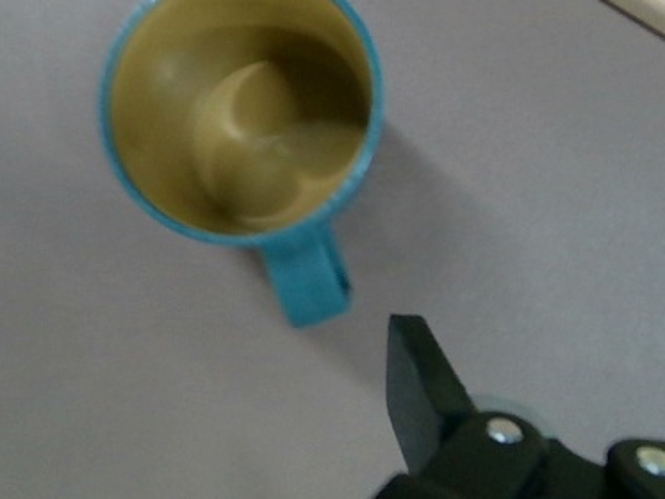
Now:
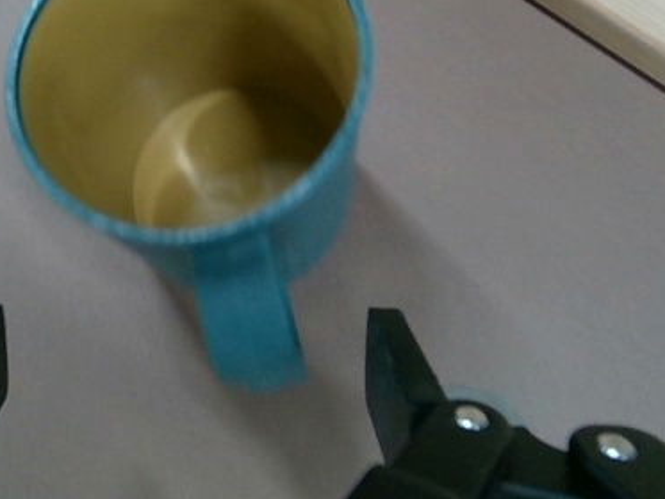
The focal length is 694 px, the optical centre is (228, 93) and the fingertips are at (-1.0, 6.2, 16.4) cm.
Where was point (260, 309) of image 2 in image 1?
[317, 274]
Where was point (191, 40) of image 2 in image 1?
[227, 39]
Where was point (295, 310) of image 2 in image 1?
[339, 247]
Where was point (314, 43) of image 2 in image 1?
[330, 38]
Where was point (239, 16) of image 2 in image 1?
[265, 19]
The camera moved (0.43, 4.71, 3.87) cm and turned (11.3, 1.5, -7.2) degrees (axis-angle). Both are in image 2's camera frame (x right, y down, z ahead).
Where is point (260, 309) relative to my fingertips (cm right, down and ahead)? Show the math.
In image 1: (317, 274)
Lens distortion: small
Corrected for the turn = (317, 274) rotated by (-11.3, -1.5, 7.2) degrees = (271, 439)
Shift in y = 439 - 309 = 130 px
Pixels from centre = 439 - 93 = 346 px
Depth = (focal length × move down - pixels from centre × move ahead) / shift = (694 × 4.71 - 346 × 3.87) / 130 = (3268.74 - 1339.02) / 130 = 1929.72 / 130 = 14.8 cm
Right of the camera = (x - centre x) × depth / focal length = (260 - 228) × 14.8 / 694 = 0.7 cm
Down from the camera = (y - centre y) × depth / focal length = (309 - 93) × 14.8 / 694 = 4.6 cm
Offset = (right, down, depth) - fingertips = (0.7, 4.6, 14.8) - (-1.0, 6.2, 16.4) = (1.7, -1.6, -1.6) cm
Between the fingers? maybe
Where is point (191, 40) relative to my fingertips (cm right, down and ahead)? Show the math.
In image 1: (227, 39)
Lens distortion: small
Corrected for the turn = (227, 39) rotated by (-11.3, -1.5, 7.2) degrees = (207, 175)
Shift in y = 175 - 40 = 135 px
Pixels from centre = 175 - 93 = 82 px
Depth = (focal length × move down - pixels from centre × move ahead) / shift = (694 × 4.71 - 82 × 3.87) / 135 = (3268.74 - 317.34) / 135 = 2951.4 / 135 = 21.9 cm
Right of the camera = (x - centre x) × depth / focal length = (191 - 228) × 21.9 / 694 = -1.2 cm
Down from the camera = (y - centre y) × depth / focal length = (40 - 93) × 21.9 / 694 = -1.7 cm
Offset = (right, down, depth) - fingertips = (-1.2, -1.7, 21.9) - (-1.0, 6.2, 16.4) = (-0.2, -7.9, 5.5) cm
Between the fingers? no
